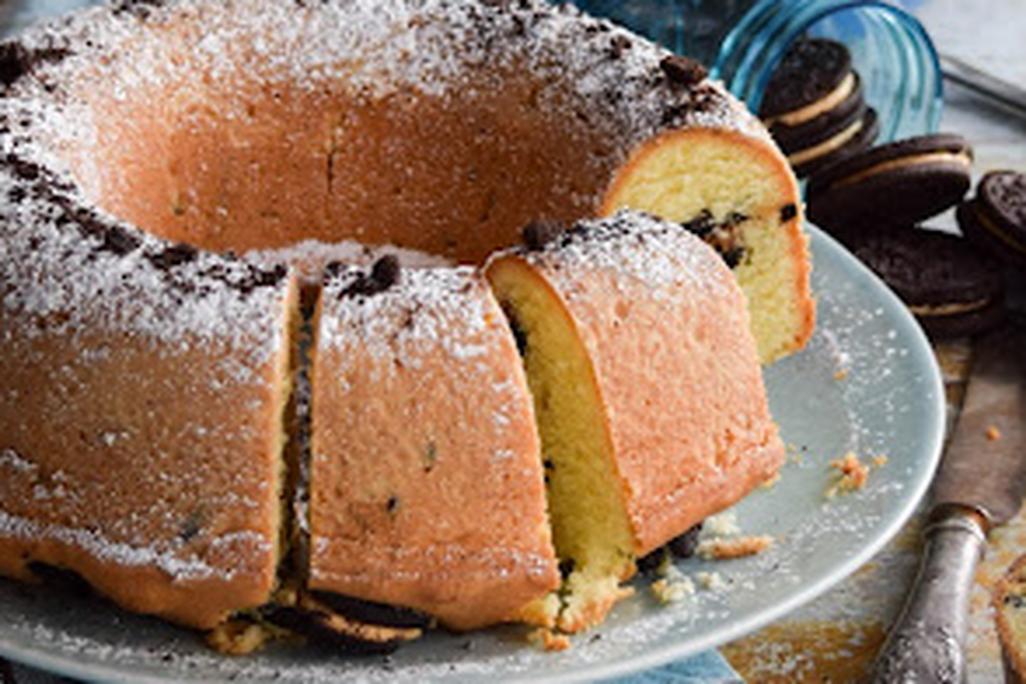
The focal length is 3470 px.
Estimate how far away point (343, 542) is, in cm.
68.4
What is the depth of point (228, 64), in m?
0.81
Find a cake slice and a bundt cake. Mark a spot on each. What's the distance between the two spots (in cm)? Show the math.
Cake slice: at (633, 392), depth ≈ 70.7 cm
Bundt cake: at (211, 253), depth ≈ 72.8 cm
Gap in the image plane ≈ 9.3 cm
Depth gap = 72.8 - 70.7 = 2.1 cm
Distance = sqrt(gap in the image plane^2 + depth gap^2) = sqrt(9.3^2 + 2.1^2) = 9.5 cm
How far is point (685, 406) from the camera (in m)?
0.72
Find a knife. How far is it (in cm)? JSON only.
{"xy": [961, 542], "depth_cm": 74.6}
